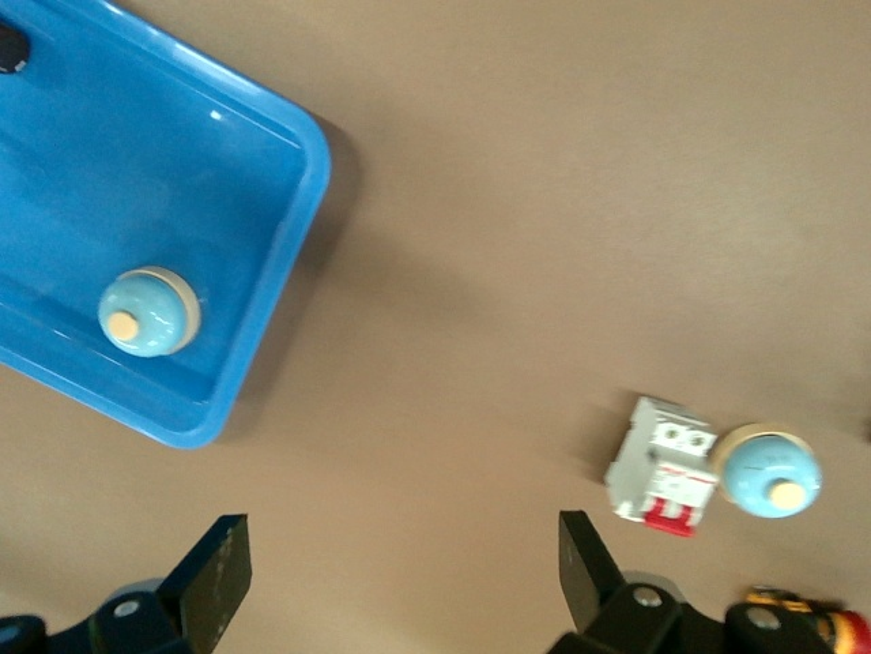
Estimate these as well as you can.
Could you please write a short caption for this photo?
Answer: Robot gripper above assorted small objects
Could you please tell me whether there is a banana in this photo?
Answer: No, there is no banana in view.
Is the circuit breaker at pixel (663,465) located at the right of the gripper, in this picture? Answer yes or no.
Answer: Yes
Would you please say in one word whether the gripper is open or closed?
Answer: Open
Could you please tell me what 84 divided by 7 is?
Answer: 84 divided by 7 is 12.
